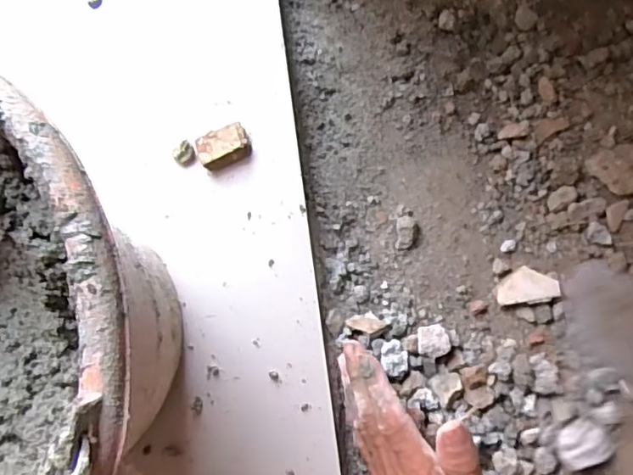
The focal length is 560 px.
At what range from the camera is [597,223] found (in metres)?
0.408

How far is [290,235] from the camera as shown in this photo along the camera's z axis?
405 millimetres

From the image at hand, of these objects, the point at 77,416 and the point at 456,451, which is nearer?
the point at 77,416

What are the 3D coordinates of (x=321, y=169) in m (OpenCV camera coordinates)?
(0.004, -0.053, 0.432)

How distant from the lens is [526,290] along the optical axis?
404mm

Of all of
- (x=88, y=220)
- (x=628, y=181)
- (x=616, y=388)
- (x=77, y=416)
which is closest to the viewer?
(x=77, y=416)

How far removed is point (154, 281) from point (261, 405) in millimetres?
119

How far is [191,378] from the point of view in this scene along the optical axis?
402 mm

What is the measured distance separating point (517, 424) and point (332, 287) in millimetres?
163

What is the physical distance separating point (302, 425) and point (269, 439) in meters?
0.026

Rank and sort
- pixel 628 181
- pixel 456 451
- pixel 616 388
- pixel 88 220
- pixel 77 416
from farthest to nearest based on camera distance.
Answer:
1. pixel 628 181
2. pixel 616 388
3. pixel 456 451
4. pixel 88 220
5. pixel 77 416

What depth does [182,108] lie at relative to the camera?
1.370 ft

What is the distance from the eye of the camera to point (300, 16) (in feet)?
1.440

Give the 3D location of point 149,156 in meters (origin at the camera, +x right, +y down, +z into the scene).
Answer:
(-0.124, -0.060, 0.419)

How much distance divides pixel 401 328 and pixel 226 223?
15.0cm

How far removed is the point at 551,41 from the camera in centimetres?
42.6

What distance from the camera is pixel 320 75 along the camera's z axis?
0.435m

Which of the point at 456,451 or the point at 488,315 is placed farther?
the point at 488,315

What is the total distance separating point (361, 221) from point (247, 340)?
0.126m

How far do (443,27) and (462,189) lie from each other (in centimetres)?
12.5

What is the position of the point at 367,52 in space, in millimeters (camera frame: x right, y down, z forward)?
(39, -142, 430)

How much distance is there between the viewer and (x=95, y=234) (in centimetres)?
21.8

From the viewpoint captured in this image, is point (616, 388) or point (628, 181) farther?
point (628, 181)
